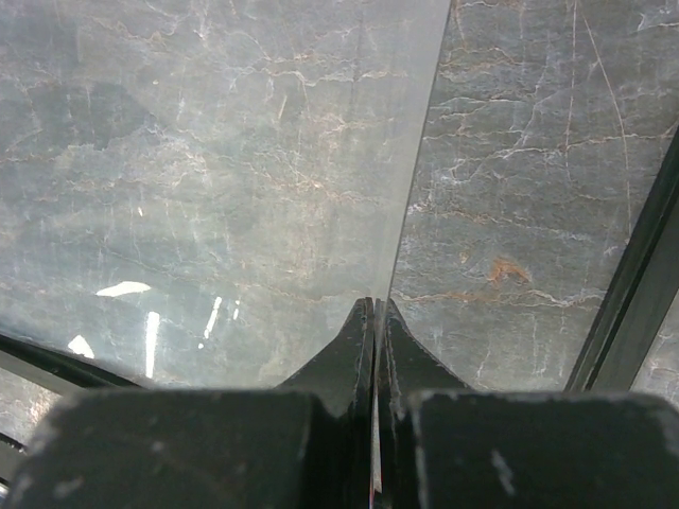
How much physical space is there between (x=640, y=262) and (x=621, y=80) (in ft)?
0.257

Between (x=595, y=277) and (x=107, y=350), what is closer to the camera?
(x=595, y=277)

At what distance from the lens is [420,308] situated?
0.233 metres

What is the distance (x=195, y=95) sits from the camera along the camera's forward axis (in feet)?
0.823

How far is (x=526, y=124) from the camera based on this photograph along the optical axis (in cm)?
19.5

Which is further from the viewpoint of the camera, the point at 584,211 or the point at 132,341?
the point at 132,341

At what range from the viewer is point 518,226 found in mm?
206

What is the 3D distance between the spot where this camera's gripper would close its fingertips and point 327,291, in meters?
0.103

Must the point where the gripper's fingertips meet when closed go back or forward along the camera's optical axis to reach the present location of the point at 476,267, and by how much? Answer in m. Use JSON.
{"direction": "forward", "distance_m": 0.069}

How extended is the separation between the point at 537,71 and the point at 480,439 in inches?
7.76

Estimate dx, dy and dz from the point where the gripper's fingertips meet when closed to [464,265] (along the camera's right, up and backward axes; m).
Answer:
(0.049, 0.012, -0.071)

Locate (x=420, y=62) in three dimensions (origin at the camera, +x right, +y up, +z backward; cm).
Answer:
(3.7, 8.7, -20.5)

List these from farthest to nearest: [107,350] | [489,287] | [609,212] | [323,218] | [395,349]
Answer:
1. [107,350]
2. [323,218]
3. [489,287]
4. [609,212]
5. [395,349]

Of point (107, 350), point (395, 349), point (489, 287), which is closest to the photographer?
point (395, 349)

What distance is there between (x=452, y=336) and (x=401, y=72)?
0.131m

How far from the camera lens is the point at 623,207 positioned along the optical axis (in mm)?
188

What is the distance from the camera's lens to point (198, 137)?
0.256 m

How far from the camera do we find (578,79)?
18.3 cm

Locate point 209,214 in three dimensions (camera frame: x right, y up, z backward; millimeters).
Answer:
(-72, 22, -266)

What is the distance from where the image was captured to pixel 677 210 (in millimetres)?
180

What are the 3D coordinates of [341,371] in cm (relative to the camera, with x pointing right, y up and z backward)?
(0.0, -2.2, -8.5)

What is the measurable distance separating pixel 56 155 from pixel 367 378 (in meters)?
0.288

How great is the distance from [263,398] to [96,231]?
11.96 inches

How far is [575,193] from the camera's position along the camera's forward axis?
0.194 m

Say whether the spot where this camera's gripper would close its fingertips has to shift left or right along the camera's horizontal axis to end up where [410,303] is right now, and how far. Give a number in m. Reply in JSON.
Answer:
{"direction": "right", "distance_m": 0.025}

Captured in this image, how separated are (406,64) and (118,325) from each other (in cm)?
24.4

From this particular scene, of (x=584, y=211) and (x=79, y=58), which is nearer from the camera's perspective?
(x=584, y=211)
